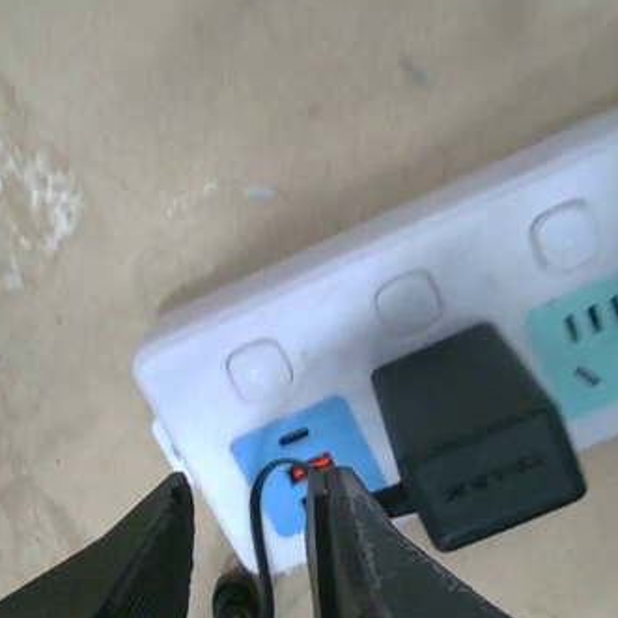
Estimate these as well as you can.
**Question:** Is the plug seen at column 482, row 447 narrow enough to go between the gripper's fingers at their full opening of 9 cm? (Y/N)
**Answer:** Y

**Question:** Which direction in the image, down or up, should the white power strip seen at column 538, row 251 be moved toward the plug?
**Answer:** down

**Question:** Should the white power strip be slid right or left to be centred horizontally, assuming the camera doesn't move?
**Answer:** left

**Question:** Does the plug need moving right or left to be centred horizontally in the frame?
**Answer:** left

